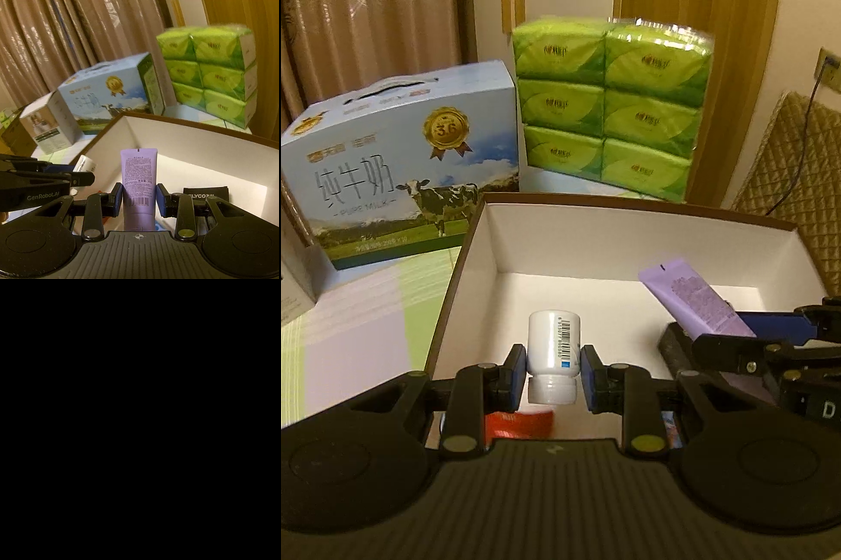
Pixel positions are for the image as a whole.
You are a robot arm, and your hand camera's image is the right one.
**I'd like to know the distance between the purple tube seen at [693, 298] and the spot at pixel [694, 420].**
0.106 m

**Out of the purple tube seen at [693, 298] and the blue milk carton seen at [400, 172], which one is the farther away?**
the blue milk carton

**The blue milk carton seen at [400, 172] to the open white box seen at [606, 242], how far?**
0.231 m

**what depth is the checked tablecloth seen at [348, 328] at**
0.316 m

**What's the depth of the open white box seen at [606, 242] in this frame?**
0.324 m

